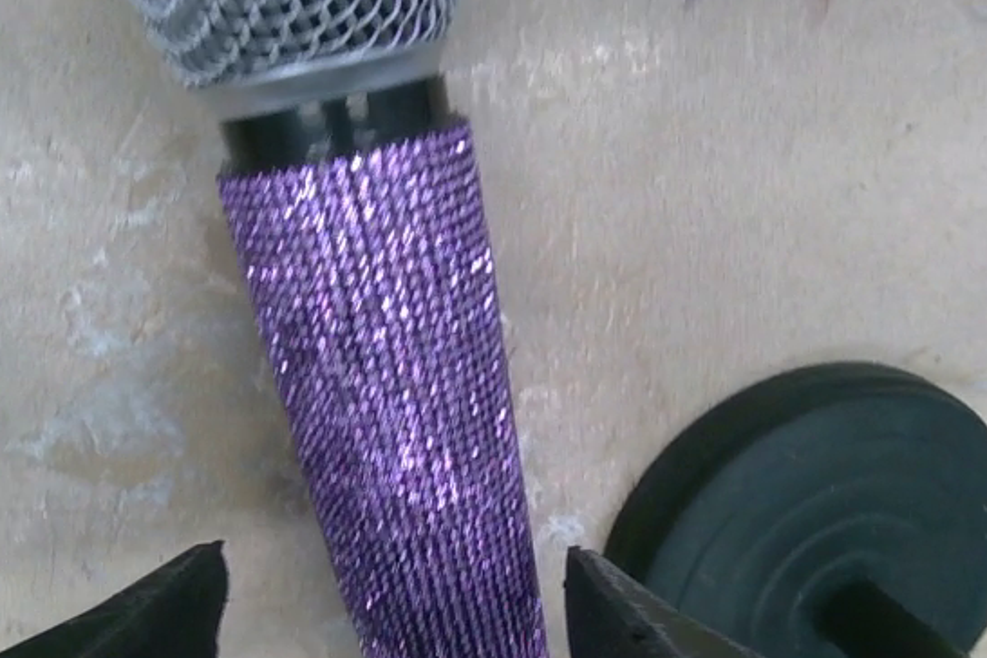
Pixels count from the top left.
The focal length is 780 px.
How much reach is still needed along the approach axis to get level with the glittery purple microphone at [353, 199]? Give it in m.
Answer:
0.014 m.
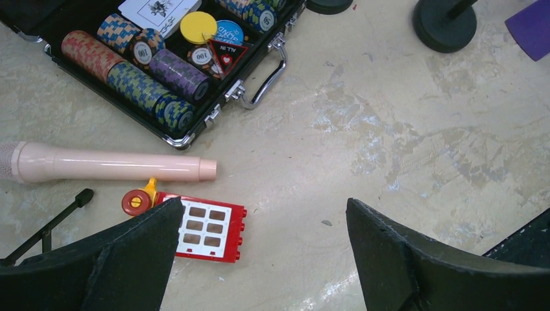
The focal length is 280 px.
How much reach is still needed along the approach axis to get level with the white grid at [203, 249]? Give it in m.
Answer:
0.044 m.
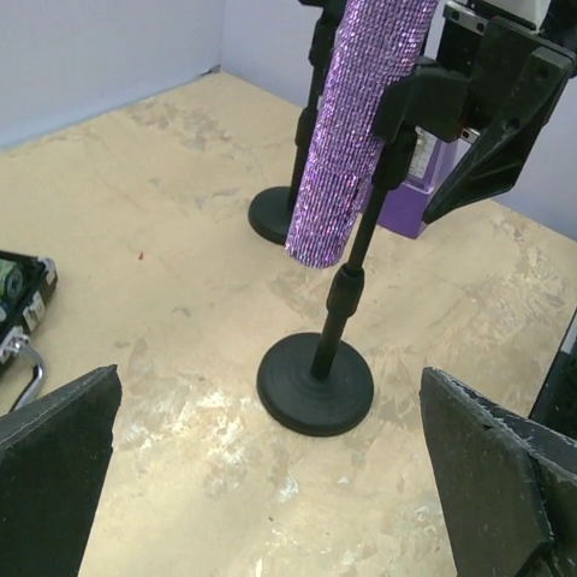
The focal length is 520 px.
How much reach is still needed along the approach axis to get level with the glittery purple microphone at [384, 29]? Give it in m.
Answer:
0.164 m.
